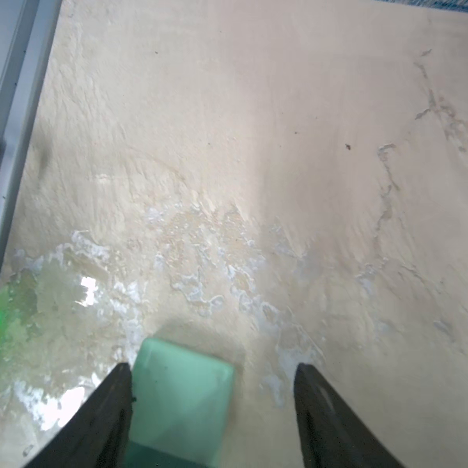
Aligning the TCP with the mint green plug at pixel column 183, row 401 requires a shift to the left.
